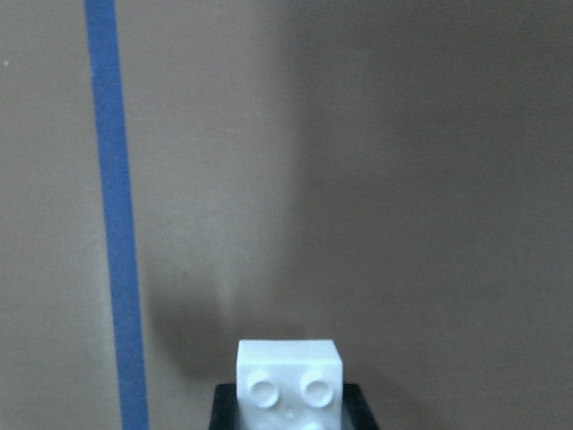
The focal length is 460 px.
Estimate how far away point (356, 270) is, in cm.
17.0
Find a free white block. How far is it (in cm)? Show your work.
Position in the image: (287, 379)
Opposite edges: (238, 400), (341, 400)
Apparent size = 341 - 238 = 103 px
Actual size: about 3.1 cm
Distance from the camera = focal length * actual size / apparent size = 460 * 3.1 / 103 = 13.8 cm
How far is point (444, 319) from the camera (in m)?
0.171
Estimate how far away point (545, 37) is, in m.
0.158
